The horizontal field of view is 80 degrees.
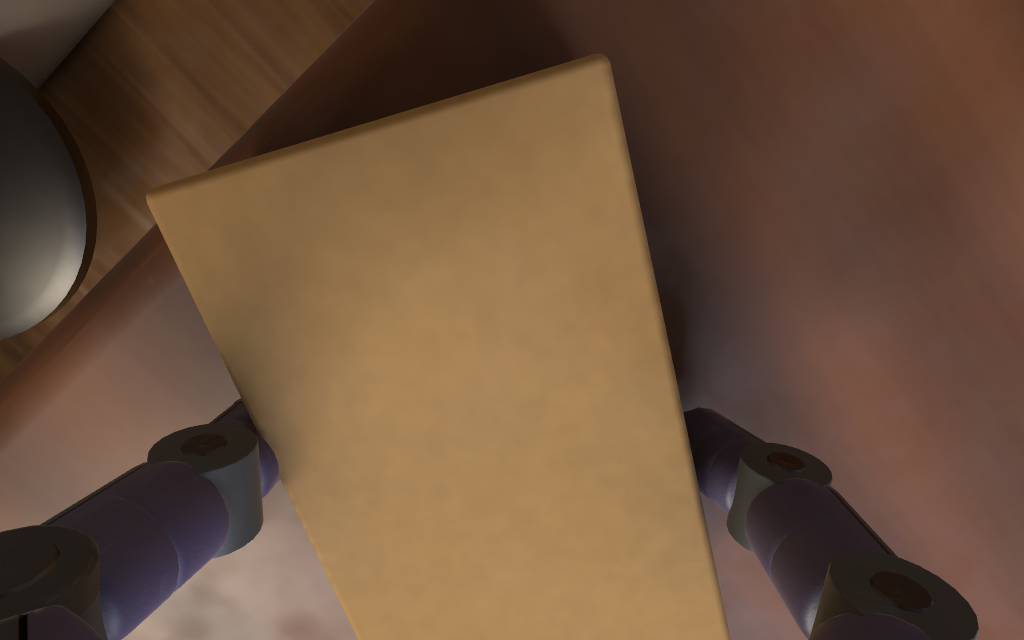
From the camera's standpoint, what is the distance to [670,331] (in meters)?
0.143

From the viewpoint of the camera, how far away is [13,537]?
0.079m

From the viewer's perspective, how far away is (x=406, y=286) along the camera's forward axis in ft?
0.343

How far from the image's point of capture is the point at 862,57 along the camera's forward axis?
0.126 metres

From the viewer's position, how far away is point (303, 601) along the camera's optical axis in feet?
0.541

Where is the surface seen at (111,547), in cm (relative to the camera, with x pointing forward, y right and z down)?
(8.2, -5.4, 3.1)

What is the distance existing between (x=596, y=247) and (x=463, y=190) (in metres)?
0.024

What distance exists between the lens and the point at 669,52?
0.124m

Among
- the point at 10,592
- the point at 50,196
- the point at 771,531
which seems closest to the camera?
the point at 10,592

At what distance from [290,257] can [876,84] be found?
0.403 feet

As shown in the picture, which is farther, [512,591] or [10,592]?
[512,591]

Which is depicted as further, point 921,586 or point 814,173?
point 814,173

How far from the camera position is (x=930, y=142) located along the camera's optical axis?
13.1cm

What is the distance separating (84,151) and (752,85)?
0.937m

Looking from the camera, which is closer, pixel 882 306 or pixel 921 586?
pixel 921 586

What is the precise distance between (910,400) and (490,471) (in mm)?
109

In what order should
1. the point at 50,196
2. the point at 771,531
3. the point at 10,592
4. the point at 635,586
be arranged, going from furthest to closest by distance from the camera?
the point at 50,196, the point at 635,586, the point at 771,531, the point at 10,592

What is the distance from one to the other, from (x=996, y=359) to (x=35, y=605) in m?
0.191

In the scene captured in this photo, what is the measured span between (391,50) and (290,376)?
0.223ft

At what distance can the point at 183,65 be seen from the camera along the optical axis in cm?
77.9

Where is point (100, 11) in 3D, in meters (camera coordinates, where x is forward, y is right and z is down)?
(0.748, -0.507, -0.380)

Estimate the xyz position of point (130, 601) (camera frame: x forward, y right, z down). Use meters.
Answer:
(0.082, -0.051, 0.038)

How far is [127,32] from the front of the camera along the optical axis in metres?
0.765
